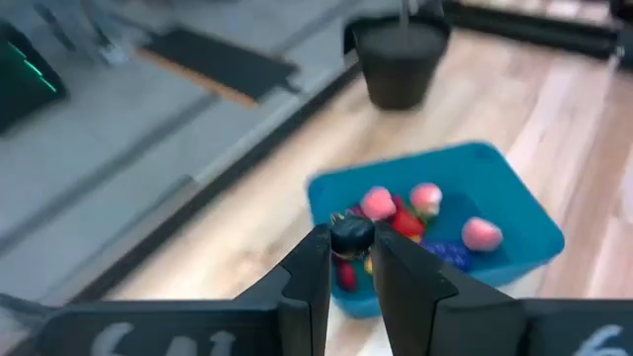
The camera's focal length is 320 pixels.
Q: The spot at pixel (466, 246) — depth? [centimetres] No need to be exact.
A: The camera is 31cm from the spot at pixel (466, 246).
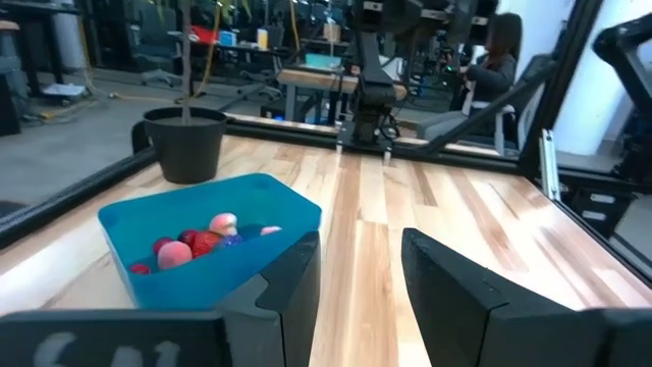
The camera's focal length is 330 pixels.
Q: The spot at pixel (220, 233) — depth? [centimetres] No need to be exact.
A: The camera is 36cm from the spot at pixel (220, 233).
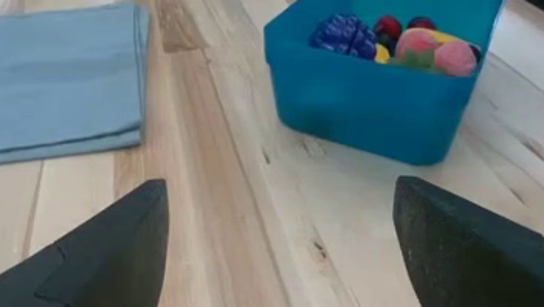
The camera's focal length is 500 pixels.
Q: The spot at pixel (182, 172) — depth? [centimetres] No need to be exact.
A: The camera is 31cm from the spot at pixel (182, 172).
